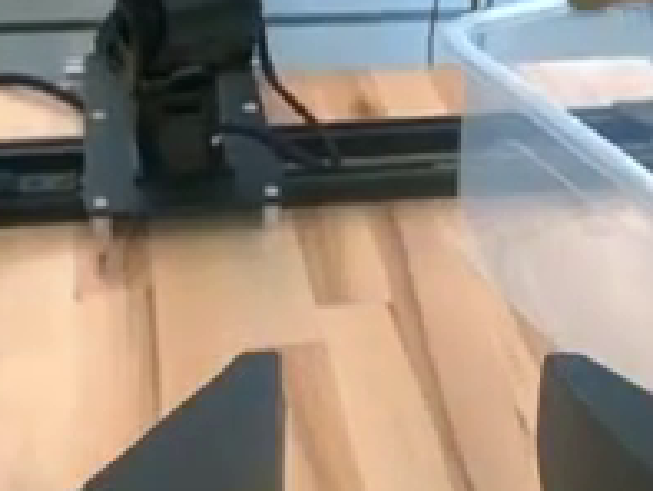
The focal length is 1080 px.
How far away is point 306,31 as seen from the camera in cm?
277.0

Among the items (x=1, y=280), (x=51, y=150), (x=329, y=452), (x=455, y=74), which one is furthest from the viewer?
(x=455, y=74)

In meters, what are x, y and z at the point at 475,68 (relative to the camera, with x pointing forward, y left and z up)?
(0.602, -0.083, 0.100)

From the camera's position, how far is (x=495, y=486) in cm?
52.9

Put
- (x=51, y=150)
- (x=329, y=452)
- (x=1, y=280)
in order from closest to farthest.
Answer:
(x=329, y=452), (x=1, y=280), (x=51, y=150)

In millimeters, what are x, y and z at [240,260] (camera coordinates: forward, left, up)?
(665, 53, -9)

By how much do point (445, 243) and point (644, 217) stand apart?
19.7 centimetres

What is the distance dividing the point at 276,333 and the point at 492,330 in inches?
4.88

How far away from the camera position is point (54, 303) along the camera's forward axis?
2.051 feet

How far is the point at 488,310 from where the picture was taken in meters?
0.636

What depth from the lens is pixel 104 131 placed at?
722mm

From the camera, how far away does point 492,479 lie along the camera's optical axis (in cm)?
53.3

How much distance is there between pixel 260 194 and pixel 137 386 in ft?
0.542

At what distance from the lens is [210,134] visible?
0.686 metres

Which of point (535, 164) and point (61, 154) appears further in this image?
point (61, 154)

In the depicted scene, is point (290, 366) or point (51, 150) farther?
point (51, 150)

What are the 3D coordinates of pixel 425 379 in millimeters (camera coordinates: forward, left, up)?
(587, -54, -72)

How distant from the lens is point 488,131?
2.037ft

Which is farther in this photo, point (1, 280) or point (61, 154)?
point (61, 154)

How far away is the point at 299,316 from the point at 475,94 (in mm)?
163

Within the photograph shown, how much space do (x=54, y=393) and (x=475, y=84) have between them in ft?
0.941

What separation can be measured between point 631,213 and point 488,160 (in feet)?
0.431

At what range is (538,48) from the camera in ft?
2.174
